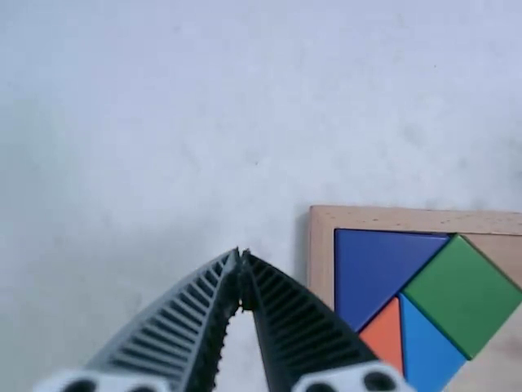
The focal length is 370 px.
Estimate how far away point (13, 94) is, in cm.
16.6
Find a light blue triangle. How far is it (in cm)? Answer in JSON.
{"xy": [428, 347], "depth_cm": 12.9}
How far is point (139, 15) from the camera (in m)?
0.18
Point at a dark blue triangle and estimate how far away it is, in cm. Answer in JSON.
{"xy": [371, 270], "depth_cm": 13.7}
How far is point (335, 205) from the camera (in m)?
0.15
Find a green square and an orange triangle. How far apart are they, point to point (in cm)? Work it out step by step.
Green square: pixel (461, 295), depth: about 13.3 cm
Orange triangle: pixel (383, 335), depth: about 13.1 cm
Difference across the image: about 3.1 cm
Depth difference = 13.3 - 13.1 = 0.2 cm
Distance = sqrt(difference across the image^2 + depth difference^2) = sqrt(3.1^2 + 0.2^2) = 3.1 cm
